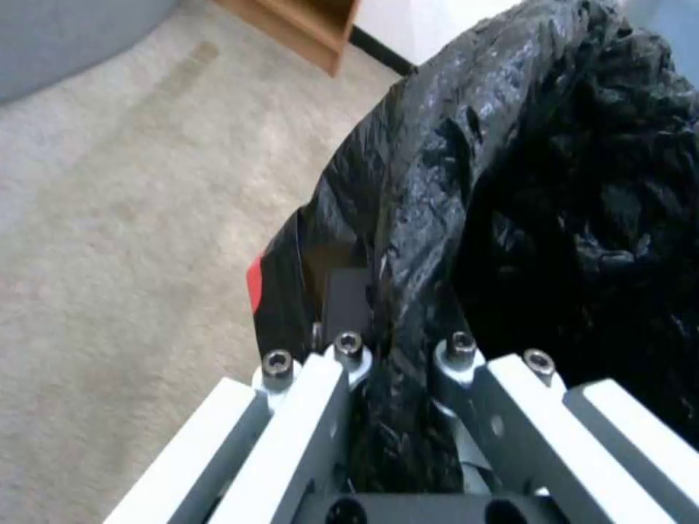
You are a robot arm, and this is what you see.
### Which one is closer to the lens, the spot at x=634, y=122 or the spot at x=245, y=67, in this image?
The spot at x=634, y=122, it seems.

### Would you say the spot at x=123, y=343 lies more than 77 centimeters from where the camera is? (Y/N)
N

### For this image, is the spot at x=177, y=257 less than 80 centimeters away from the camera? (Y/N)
Y

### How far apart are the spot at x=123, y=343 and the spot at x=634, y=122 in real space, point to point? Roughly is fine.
I'd say 44 centimeters.

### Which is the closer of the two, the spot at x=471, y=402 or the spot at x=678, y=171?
It looks like the spot at x=471, y=402 is nearer.

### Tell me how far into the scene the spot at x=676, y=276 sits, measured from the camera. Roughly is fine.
Approximately 17 centimeters.

